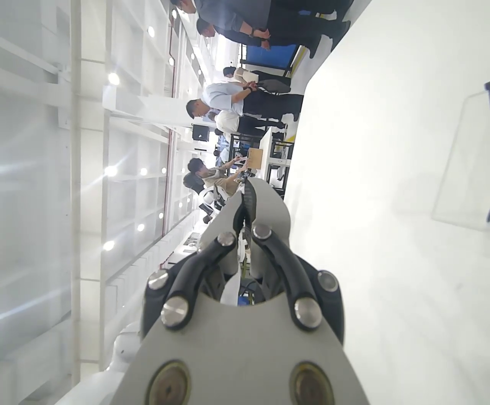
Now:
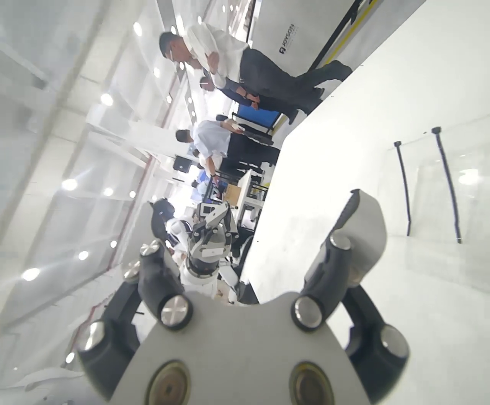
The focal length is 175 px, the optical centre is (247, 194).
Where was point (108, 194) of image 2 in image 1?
[144, 174]
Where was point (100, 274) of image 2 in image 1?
[158, 240]
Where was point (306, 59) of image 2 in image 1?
out of view
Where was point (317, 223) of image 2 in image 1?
[352, 187]
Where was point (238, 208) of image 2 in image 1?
[263, 170]
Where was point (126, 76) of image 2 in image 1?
[123, 45]
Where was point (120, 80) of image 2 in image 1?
[119, 52]
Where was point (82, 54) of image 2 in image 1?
[75, 33]
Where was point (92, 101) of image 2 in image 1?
[102, 84]
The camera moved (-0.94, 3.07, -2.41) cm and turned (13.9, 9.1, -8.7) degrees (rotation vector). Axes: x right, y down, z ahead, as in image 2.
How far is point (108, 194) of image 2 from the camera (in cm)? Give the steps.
In image 1: (144, 174)
Lens distortion: too large to triangulate
Estimated depth ≈ 355.2 cm
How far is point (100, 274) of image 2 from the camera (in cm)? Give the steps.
In image 1: (158, 240)
Lens distortion: too large to triangulate
Estimated depth ≈ 386.9 cm
